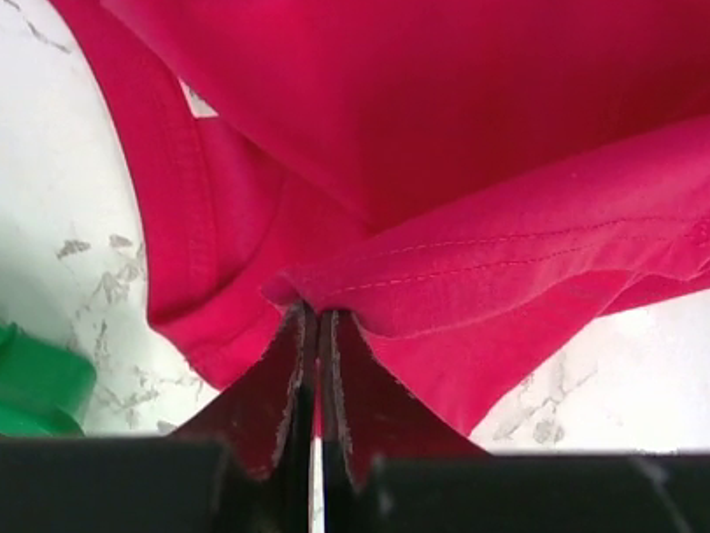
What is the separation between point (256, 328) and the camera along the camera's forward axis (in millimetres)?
272

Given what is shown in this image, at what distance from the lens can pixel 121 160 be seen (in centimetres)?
25.5

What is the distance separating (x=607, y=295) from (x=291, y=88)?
0.422 ft

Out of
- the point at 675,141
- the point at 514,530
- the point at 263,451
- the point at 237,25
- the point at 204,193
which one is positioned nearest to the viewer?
the point at 514,530

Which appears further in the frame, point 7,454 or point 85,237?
point 85,237

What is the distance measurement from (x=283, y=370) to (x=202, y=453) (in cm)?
6.8

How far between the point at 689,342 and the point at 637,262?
0.272 feet

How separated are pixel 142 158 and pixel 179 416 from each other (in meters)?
0.119

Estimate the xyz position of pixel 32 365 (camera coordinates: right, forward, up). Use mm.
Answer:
(-128, 269, -39)

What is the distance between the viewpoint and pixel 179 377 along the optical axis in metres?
0.296

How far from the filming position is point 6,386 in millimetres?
238

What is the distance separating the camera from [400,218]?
25.0 cm

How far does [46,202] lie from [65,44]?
0.063 metres

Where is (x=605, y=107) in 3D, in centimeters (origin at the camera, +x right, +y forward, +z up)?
(8.5, 23.4, 5.4)

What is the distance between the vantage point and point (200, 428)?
0.264 feet

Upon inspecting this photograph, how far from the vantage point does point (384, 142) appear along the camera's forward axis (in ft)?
0.795

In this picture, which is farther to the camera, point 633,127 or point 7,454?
point 633,127

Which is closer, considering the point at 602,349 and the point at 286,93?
the point at 286,93

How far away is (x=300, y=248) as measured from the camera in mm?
263

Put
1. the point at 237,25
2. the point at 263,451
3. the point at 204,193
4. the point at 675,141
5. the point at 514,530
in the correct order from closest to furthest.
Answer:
the point at 514,530
the point at 263,451
the point at 675,141
the point at 237,25
the point at 204,193

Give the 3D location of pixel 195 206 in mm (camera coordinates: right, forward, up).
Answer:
(-60, 257, 23)

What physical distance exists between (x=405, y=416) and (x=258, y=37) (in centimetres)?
17.1

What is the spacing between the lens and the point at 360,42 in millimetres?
227
